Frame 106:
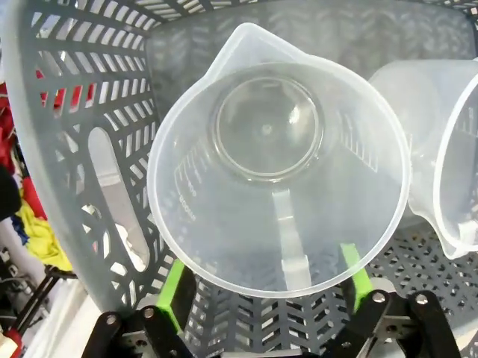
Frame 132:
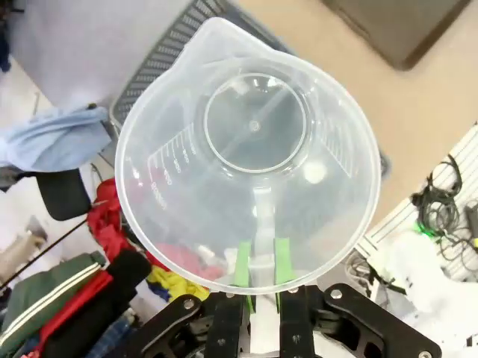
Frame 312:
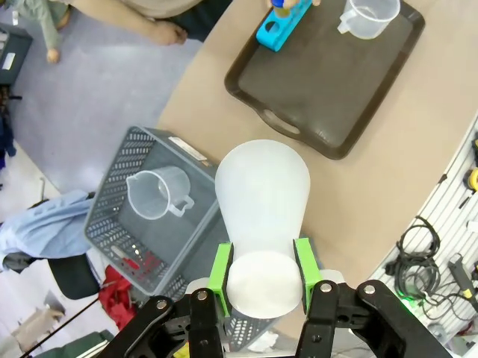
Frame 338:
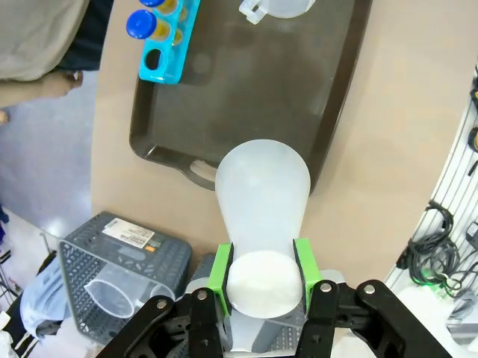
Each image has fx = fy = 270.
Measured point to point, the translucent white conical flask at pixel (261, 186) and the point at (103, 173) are 38.2 cm apart.
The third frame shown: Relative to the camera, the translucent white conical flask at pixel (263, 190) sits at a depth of 17.9 cm.
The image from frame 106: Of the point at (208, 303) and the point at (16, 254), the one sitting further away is the point at (16, 254).
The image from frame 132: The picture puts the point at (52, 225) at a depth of 211.1 cm.
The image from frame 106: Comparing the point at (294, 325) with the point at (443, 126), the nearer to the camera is the point at (443, 126).
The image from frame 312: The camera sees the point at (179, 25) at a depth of 65.5 cm.
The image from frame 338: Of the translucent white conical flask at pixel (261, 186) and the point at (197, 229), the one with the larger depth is the point at (197, 229).
